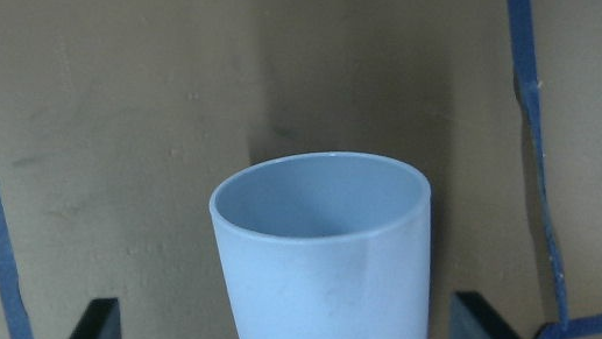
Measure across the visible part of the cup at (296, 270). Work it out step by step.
Real span ≈ 7.2 cm
Edges: (222, 270), (430, 270)
Span in the image = 430 - 222 = 208 px
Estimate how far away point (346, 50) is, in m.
0.229
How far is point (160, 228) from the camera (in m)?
0.238
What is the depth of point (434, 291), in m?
0.246
